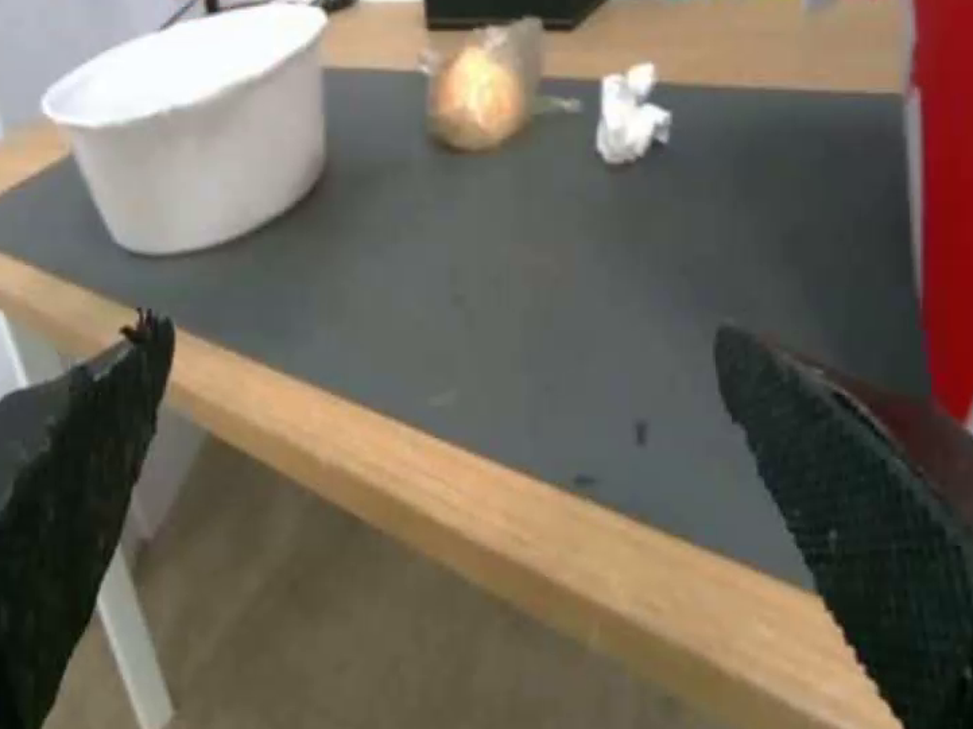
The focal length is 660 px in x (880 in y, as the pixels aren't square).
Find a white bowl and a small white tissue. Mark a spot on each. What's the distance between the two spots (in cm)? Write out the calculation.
White bowl: pixel (192, 123), depth ≈ 44.1 cm
Small white tissue: pixel (632, 123), depth ≈ 47.5 cm
Difference in the image plane ≈ 31.0 cm
Depth difference = 47.5 - 44.1 = 3.4 cm
Total distance = √(difference in the image plane² + depth difference²) = √(31.0² + 3.4²) = 31.2 cm
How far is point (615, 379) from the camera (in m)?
0.330
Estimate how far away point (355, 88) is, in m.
0.716
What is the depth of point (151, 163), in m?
0.456
